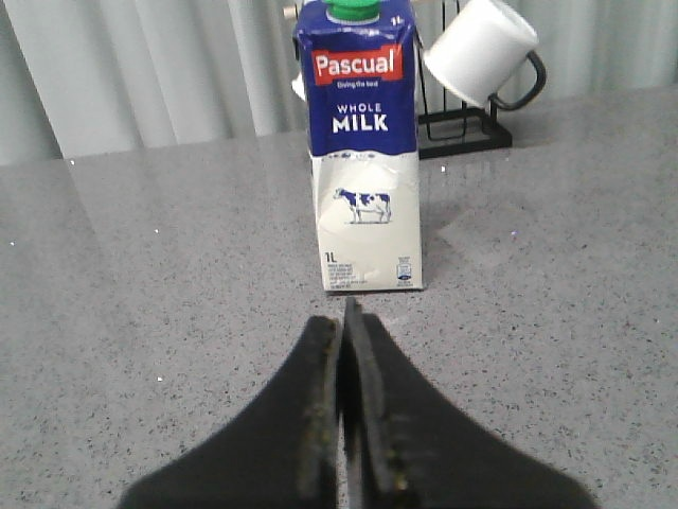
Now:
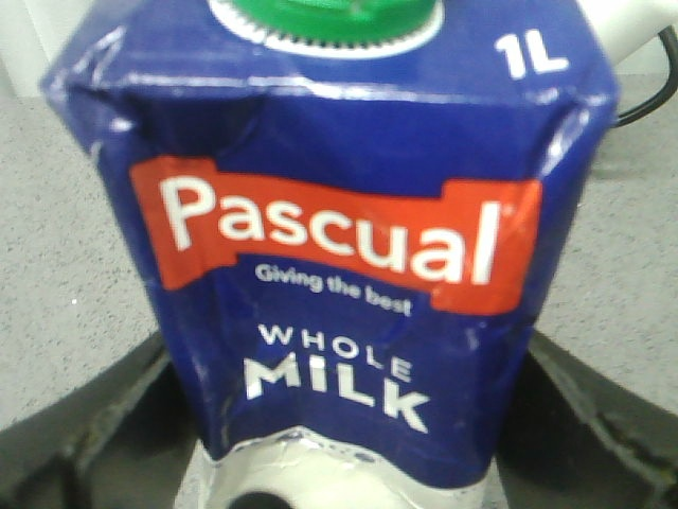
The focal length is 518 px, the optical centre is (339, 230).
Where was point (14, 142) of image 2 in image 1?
[161, 165]
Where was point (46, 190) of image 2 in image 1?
[189, 182]
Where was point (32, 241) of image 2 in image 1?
[189, 202]
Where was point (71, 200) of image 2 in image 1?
[205, 185]
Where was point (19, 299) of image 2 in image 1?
[191, 223]
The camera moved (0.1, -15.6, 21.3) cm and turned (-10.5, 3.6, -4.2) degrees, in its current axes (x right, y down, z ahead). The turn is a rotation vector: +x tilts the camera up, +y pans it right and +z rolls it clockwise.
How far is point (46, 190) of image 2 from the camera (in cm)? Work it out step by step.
Same point in image 1: (189, 182)
Lens distortion: small
Without the rotation = (189, 182) rotated by (10.5, -3.6, 4.2) degrees = (154, 68)
Shift in y = 68 - 190 = -122 px
Pixels from centre = 68 - 230 = -162 px
Depth = (focal length * move down - pixels from centre * move ahead) / shift = (518 * (-15.6) - (-162) * 21.3) / (-122) = (-8080.8 - (-3450.6)) / (-122) = -4630.2 / (-122) = 38.0 cm
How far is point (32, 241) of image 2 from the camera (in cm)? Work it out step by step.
Same point in image 1: (189, 202)
Lens distortion: small
Without the rotation = (189, 202) rotated by (10.5, -3.6, 4.2) degrees = (154, 90)
Shift in y = 90 - 241 = -151 px
Pixels from centre = 90 - 230 = -140 px
Depth = (focal length * move down - pixels from centre * move ahead) / shift = (518 * (-15.6) - (-140) * 21.3) / (-151) = (-8080.8 - (-2982)) / (-151) = -5098.8 / (-151) = 33.8 cm
